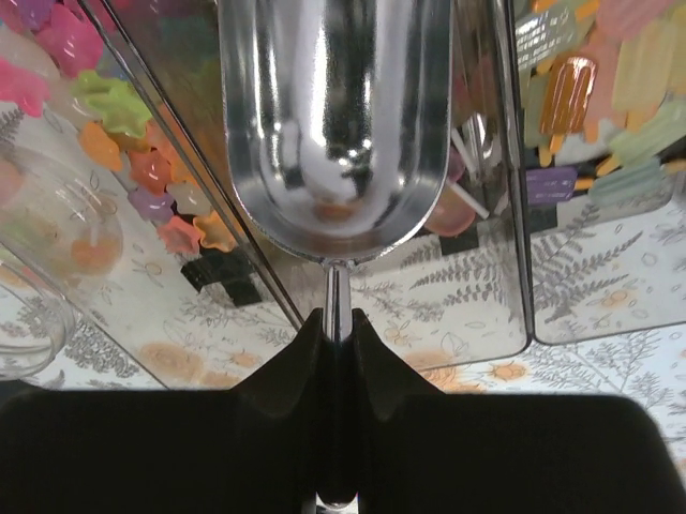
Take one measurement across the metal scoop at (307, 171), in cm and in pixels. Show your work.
Physical size ≈ 6.1 cm
Edges: (230, 171), (445, 171)
Size in pixels = 445 - 230 = 215 px
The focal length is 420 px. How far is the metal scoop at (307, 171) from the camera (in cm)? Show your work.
Depth = focal length * physical size / size in pixels = 420 * 6.1 / 215 = 11.9 cm
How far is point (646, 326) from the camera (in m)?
0.240
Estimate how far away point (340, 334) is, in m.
0.115
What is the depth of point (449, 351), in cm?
26.3
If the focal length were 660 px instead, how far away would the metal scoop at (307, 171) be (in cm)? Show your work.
Depth = focal length * physical size / size in pixels = 660 * 6.1 / 215 = 18.7 cm
